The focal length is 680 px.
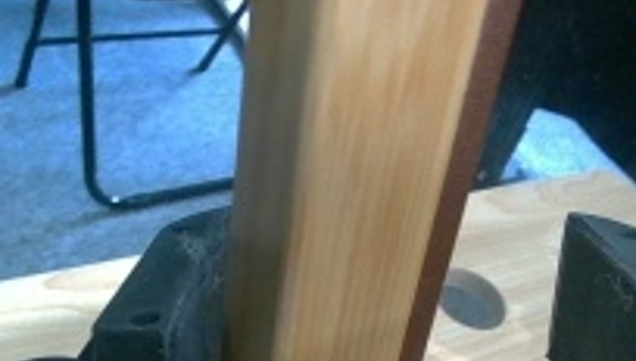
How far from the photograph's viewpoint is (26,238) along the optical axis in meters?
1.14

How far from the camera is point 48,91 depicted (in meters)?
1.43

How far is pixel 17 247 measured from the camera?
1118 mm

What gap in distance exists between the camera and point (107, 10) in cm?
168.1
